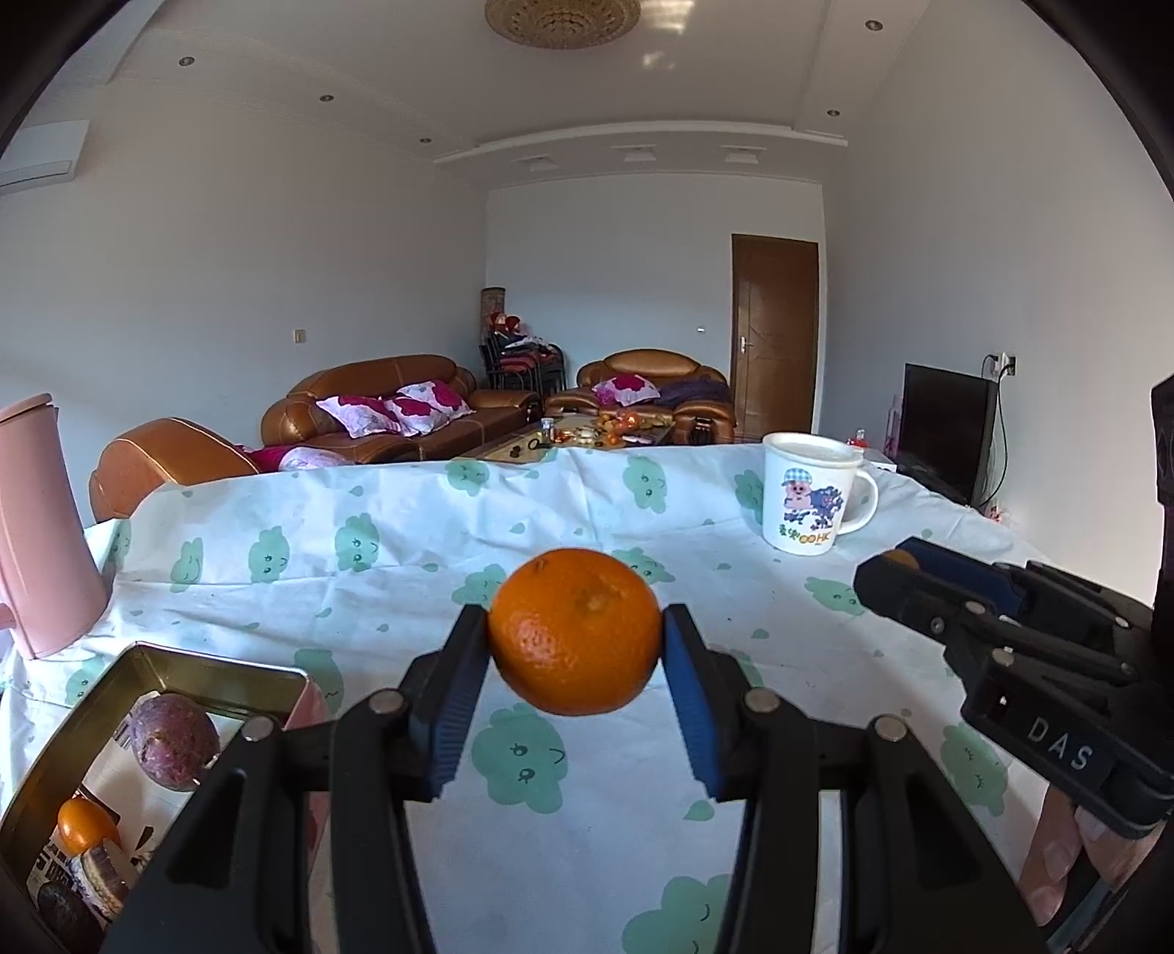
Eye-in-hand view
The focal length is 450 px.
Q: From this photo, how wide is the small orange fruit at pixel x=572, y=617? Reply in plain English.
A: The real-world width of the small orange fruit at pixel x=572, y=617 is close to 0.043 m.
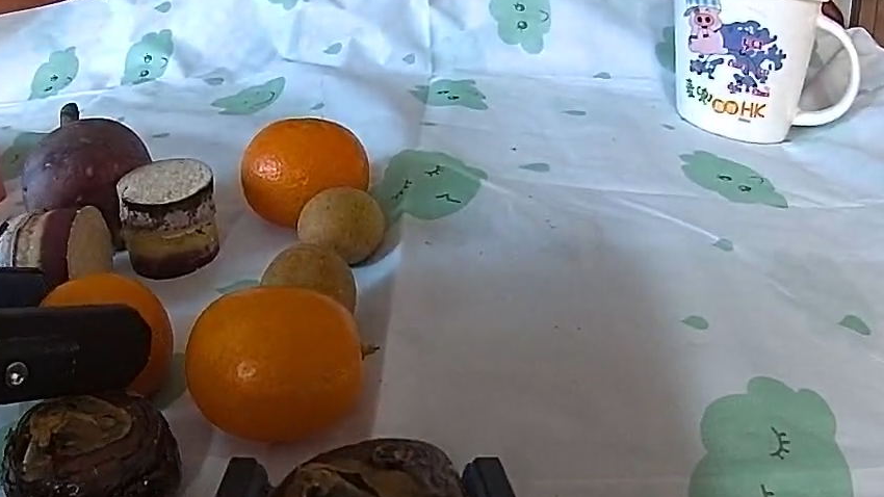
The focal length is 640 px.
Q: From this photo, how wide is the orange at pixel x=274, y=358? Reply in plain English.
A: The real-world width of the orange at pixel x=274, y=358 is close to 0.039 m.
